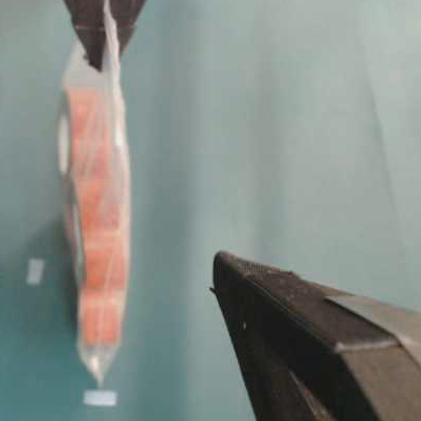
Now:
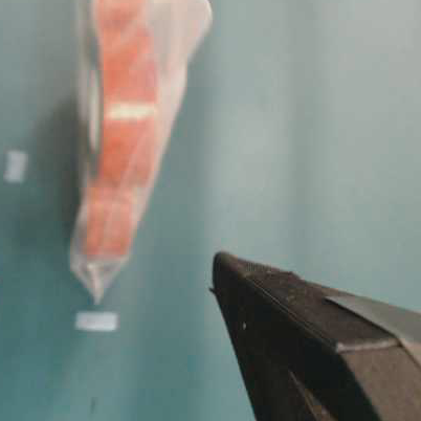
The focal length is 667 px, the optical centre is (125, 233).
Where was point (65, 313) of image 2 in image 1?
[72, 390]
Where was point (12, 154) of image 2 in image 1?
[32, 262]
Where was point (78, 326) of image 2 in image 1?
[84, 401]
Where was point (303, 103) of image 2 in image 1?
[265, 218]
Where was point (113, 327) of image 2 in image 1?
[114, 402]
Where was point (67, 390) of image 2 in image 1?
out of view
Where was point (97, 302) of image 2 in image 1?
[100, 384]
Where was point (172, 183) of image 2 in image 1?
[159, 286]
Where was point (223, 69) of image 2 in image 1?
[201, 190]
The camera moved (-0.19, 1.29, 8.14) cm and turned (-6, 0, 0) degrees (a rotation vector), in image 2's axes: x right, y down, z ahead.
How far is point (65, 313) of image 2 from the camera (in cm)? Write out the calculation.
In image 1: (72, 390)
Lens distortion: small
Corrected for the turn = (72, 390) rotated by (6, 0, 0) degrees = (73, 318)
Disparity in x = 73 - 65 = 8 px, too small to triangulate
Estimated depth: about 27.3 cm
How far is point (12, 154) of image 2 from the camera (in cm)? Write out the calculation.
In image 1: (32, 262)
Lens distortion: small
Corrected for the turn = (32, 262) rotated by (6, 0, 0) degrees = (32, 192)
Disparity in y = 192 - 154 = 38 px
Pixels from centre = 192 - 233 = -41 px
Depth = (focal length * move down - pixels from centre * move ahead) / disparity = (667 * 1.29 - (-41) * 8.14) / 38 = (860.43 - (-333.74)) / 38 = 1194.17 / 38 = 31.4 cm
